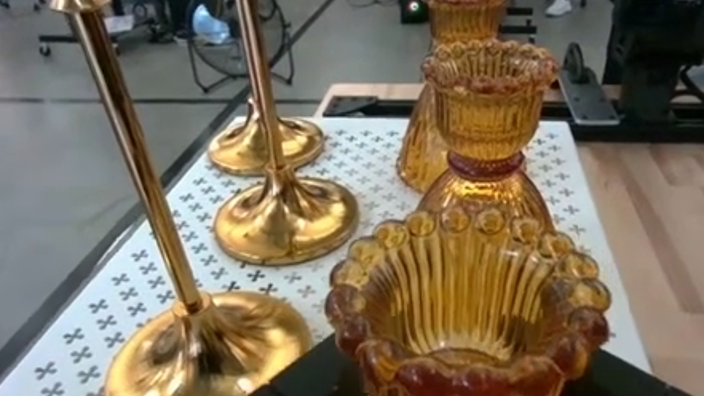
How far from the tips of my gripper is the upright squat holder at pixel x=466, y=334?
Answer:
6 millimetres
